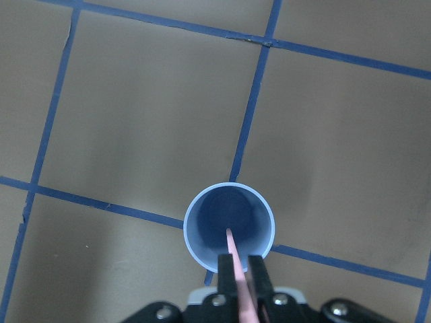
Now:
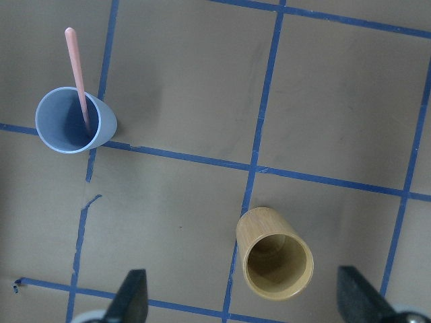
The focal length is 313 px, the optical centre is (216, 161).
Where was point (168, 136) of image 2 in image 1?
[317, 235]
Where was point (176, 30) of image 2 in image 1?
[335, 102]
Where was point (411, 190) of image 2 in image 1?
out of view
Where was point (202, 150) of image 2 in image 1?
[361, 256]
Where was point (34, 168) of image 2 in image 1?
[139, 262]
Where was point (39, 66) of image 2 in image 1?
[159, 135]
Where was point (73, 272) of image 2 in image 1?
out of view
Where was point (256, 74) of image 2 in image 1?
out of view
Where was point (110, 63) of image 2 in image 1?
[249, 138]
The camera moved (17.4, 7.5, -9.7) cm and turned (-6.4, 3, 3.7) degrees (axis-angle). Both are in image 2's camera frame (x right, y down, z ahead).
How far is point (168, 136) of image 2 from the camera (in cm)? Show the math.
Same point in image 1: (317, 235)
Lens distortion: small
With the camera's turn undone = (317, 235) rotated by (6.4, -3, -3.7) degrees = (301, 192)
Parallax in x = 301 − 168 = 133 px
Pixels from centre = 301 − 216 = 85 px
Depth = (focal length × move right − pixels from centre × move ahead) / parallax = (313 × 17.4 − 85 × (-9.7)) / 133 = (5446.2 − (-824.5)) / 133 = 6270.7 / 133 = 47.1 cm
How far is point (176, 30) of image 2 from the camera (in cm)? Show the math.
Same point in image 1: (335, 102)
Lens distortion: small
With the camera's turn undone = (335, 102) rotated by (6.4, -3, -3.7) degrees = (315, 59)
Parallax in x = 315 − 176 = 139 px
Pixels from centre = 315 − 216 = 99 px
Depth = (focal length × move right − pixels from centre × move ahead) / parallax = (313 × 17.4 − 99 × (-9.7)) / 139 = (5446.2 − (-960.3)) / 139 = 6406.5 / 139 = 46.1 cm
